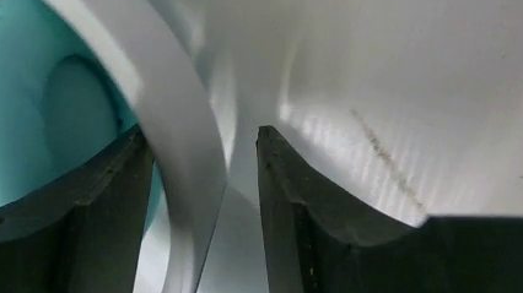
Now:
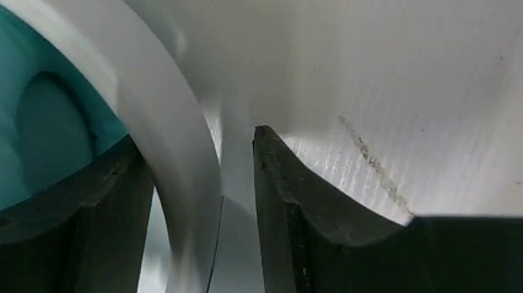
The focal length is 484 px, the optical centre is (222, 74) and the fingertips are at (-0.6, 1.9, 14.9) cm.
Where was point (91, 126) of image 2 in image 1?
[117, 109]
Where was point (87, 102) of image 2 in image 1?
[111, 85]
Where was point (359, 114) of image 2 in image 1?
[370, 109]
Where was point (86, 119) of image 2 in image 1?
[113, 101]
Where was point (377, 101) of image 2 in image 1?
[388, 96]
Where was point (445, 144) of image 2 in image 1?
[452, 138]
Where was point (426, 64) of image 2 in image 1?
[434, 62]
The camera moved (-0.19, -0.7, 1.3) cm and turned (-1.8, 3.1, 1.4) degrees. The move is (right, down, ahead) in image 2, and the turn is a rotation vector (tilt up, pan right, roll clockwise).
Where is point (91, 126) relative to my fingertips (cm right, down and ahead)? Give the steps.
In image 1: (117, 109)
Lens distortion: small
With the camera's turn undone = (117, 109) rotated by (1.8, -3.1, -1.4) degrees = (90, 97)
Disparity in y = 97 - 126 = -29 px
Pixels from centre = 97 - 74 = 23 px
Depth = (focal length * move down - pixels from centre * move ahead) / disparity = (484 * (-0.7) - 23 * 1.3) / (-29) = (-338.8 - 29.9) / (-29) = -368.7 / (-29) = 12.7 cm
Right of the camera = (x - centre x) * depth / focal length = (91 - 222) * 12.7 / 484 = -3.4 cm
Down from the camera = (y - centre y) * depth / focal length = (126 - 74) * 12.7 / 484 = 1.4 cm
From the fingertips = (right, down, depth) - fingertips = (-3.4, 1.4, 12.7) - (-0.6, 1.9, 14.9) = (-2.8, -0.5, -2.2) cm
Would the fingertips close on that exact spot? no
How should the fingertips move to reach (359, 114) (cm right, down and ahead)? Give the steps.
In image 1: (370, 109)
Lens distortion: small
With the camera's turn undone = (370, 109) rotated by (1.8, -3.1, -1.4) degrees = (342, 90)
Disparity in y = 90 - 114 = -24 px
Pixels from centre = 90 - 74 = 16 px
Depth = (focal length * move down - pixels from centre * move ahead) / disparity = (484 * (-0.7) - 16 * 1.3) / (-24) = (-338.8 - 20.8) / (-24) = -359.6 / (-24) = 15.0 cm
Right of the camera = (x - centre x) * depth / focal length = (359 - 222) * 15.0 / 484 = 4.2 cm
Down from the camera = (y - centre y) * depth / focal length = (114 - 74) * 15.0 / 484 = 1.2 cm
From the fingertips = (right, down, depth) - fingertips = (4.2, 1.2, 15.0) - (-0.6, 1.9, 14.9) = (4.8, -0.7, 0.1) cm
Would the fingertips close on that exact spot? maybe
